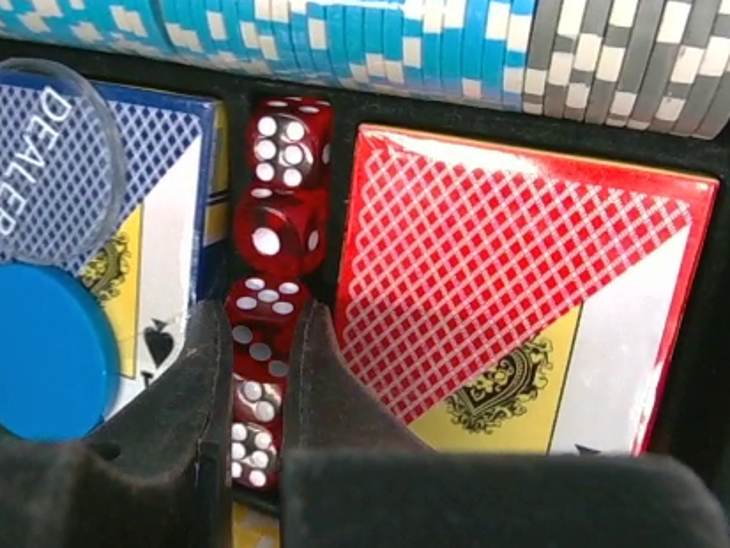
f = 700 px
[request] In this image, is the red die at pixel [290, 128] narrower than 3.5 centimetres?
[reply] Yes.
[request] Please determine how far apart the red die at pixel [290, 128] and the red card deck at pixel [486, 251] are. No need to be exact.
[reply] 5 centimetres.
[request] Report the depth value at the red card deck at pixel [486, 251]. No need to be exact.
[reply] 13 centimetres.
